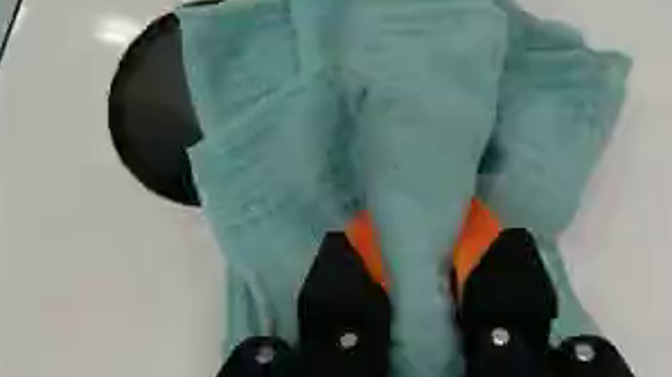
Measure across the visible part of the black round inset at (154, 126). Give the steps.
Real span ~ 7.0 cm
Opposite edges: (137, 39), (169, 199)
Span in pixels = sqrt((169 - 137)**2 + (199 - 39)**2) = 163 px
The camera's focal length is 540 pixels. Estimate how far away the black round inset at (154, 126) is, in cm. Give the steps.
Distance = focal length * real span / span in pixels = 540 * 7.0 / 163 = 23.2 cm
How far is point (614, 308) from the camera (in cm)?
20.8
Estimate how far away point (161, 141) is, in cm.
22.0
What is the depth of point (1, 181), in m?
0.22
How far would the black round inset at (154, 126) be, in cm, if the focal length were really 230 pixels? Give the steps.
Distance = focal length * real span / span in pixels = 230 * 7.0 / 163 = 9.9 cm
